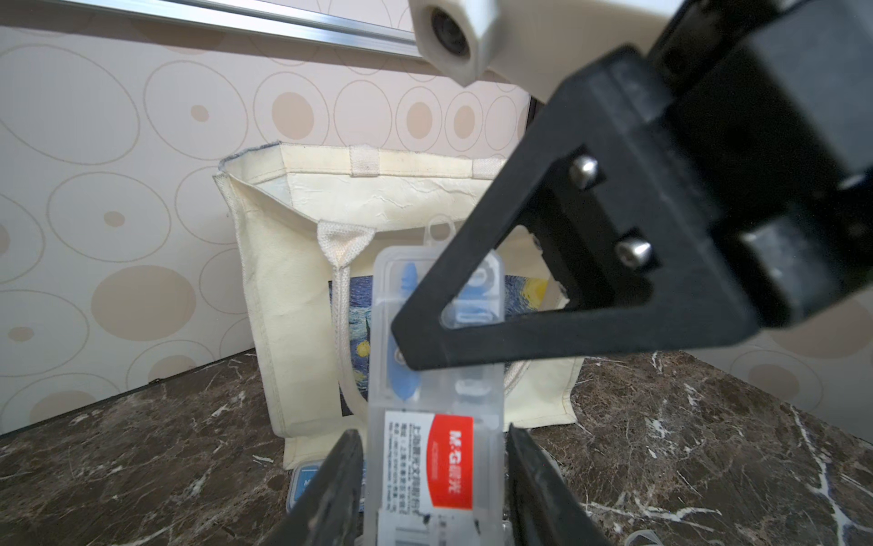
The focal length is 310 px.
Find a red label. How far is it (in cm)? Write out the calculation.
Position in the image: (438, 426)
Opposite edges: (426, 461), (472, 462)
Size in pixels = √((472 - 426)² + (462 - 461)²) = 46 px
Actual size ≈ 1.3 cm
Distance = focal length · actual size / size in pixels = 310 · 1.3 / 46 = 8.8 cm
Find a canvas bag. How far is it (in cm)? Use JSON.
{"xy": [284, 284], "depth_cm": 24.6}
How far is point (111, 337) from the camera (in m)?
0.405
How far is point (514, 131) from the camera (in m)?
0.725
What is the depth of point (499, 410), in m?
0.092
